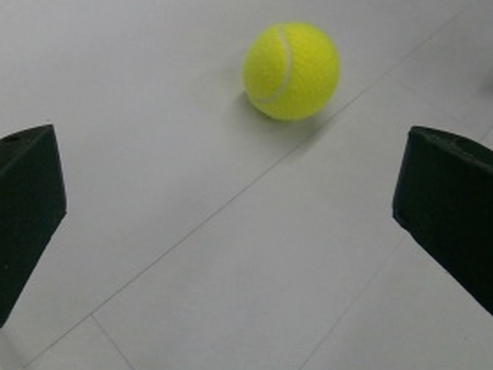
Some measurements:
### What's the depth to the yellow-green tennis ball @ [292, 62]? A rough figure will do.
Roughly 24cm.

### How wide do my fingers need to spread to hold the yellow-green tennis ball @ [292, 62]? A rough figure will do.
About 6cm.

